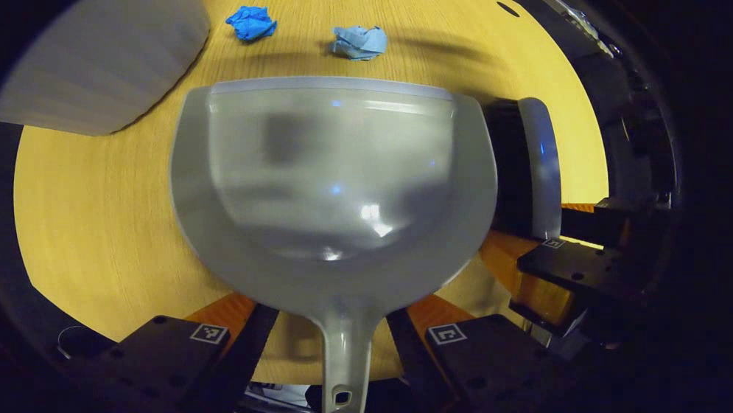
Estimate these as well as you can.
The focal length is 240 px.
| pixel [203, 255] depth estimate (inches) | 3.9 |
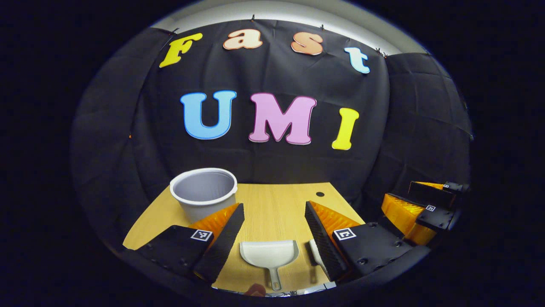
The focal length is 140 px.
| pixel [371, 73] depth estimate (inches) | 17.5 |
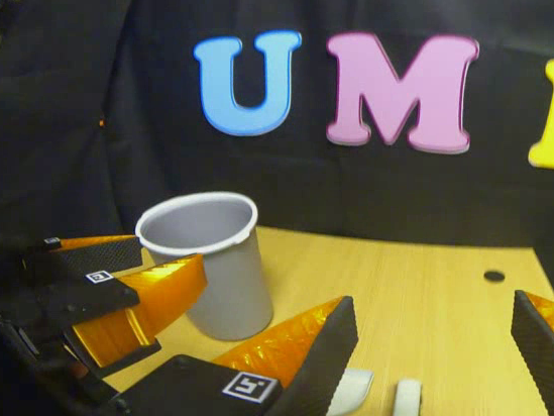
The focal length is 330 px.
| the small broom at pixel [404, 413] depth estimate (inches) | 10.7 |
